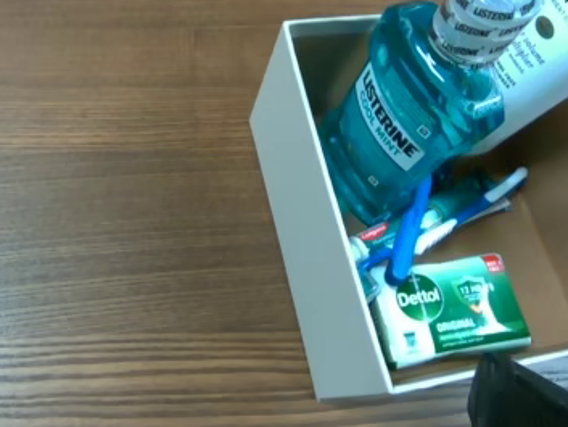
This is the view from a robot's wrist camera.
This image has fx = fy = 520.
**Question:** how far away is the blue mouthwash bottle @ (401, 120) from the camera in this shot
**Answer:** about 26.0 cm

**Question:** Work out how far the spot at (246, 198) is from the camera's viewpoint.
**Answer:** about 33.8 cm

**Question:** The green soap box @ (451, 311) vs the spot at (483, 20): how much deeper into the scene is the first?
**Answer:** about 10.8 cm

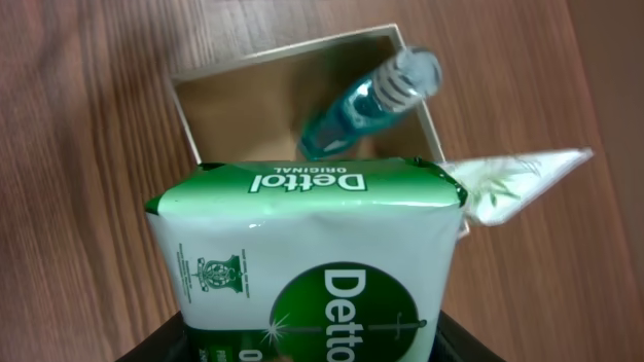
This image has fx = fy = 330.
**Question:** how far away is the Dettol packet @ (301, 233) from the camera in this shot
**Answer:** about 5.7 cm

**Question:** Work out how far the mouthwash bottle @ (353, 110) is from the camera's viewpoint.
**Answer:** about 22.2 cm

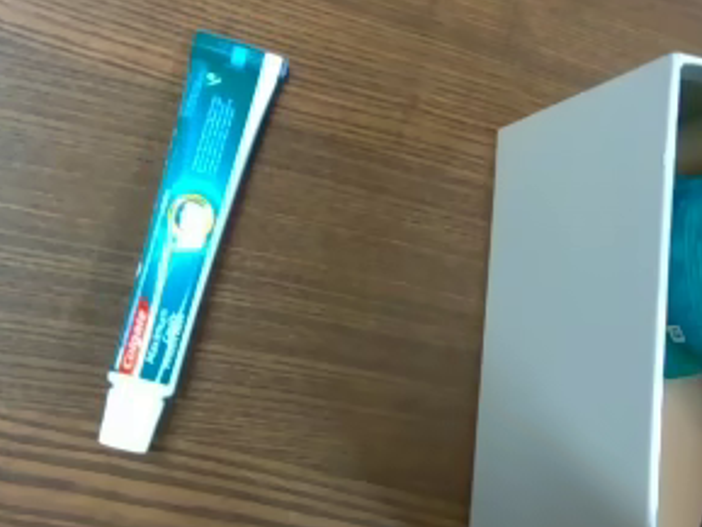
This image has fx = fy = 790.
**Question:** how far away is the spot at (202, 129) from the camera in this shot
**Answer:** about 26.3 cm

**Question:** Work out how far the spot at (188, 375) is from the camera's viewpoint.
**Answer:** about 27.0 cm

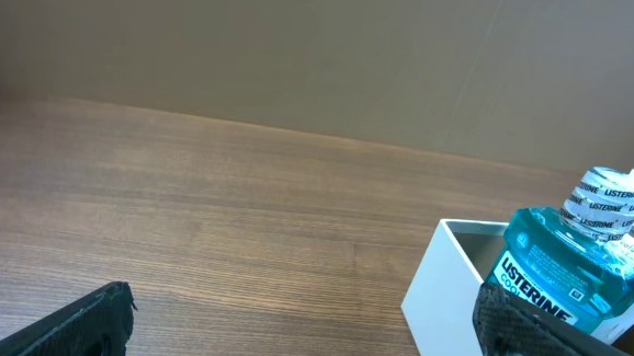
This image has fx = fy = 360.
**Question:** how far away is the bottle @ (563, 272) from the camera in this shot
**Answer:** about 21.6 cm

**Question:** Work out how far the spot at (372, 101) is from the camera's viewpoint.
**Answer:** about 59.2 cm

